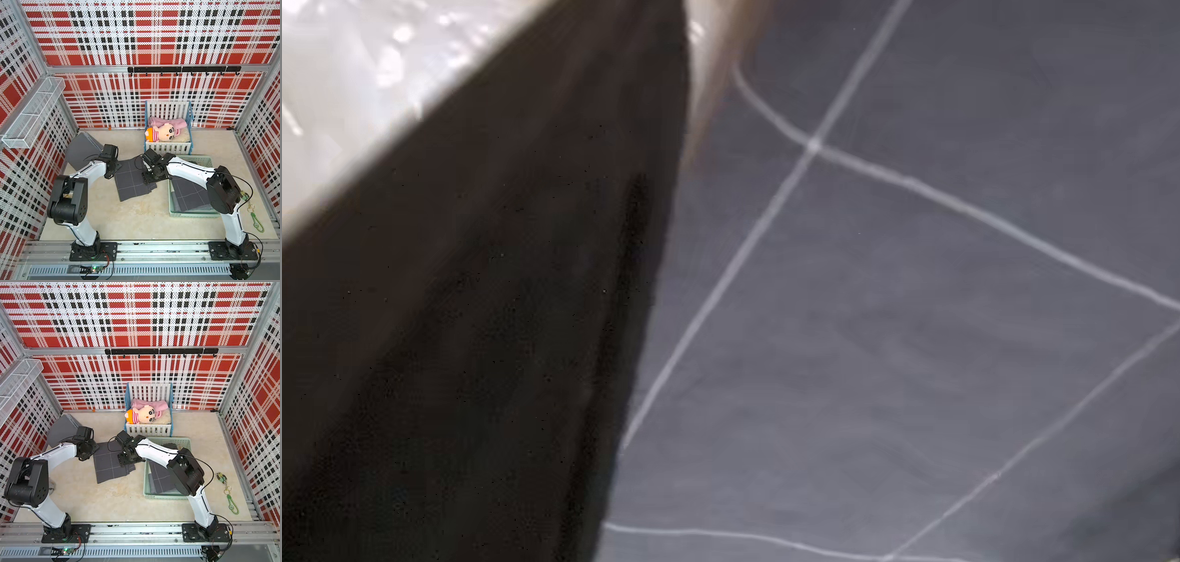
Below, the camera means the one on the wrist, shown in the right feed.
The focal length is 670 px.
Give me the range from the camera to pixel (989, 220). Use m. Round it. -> 0.12
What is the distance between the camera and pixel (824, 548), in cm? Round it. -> 18
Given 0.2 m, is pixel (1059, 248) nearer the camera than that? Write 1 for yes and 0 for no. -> 1
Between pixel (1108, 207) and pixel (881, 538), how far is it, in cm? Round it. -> 10
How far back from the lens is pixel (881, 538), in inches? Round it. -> 7
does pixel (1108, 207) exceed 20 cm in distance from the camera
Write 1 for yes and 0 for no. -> 0
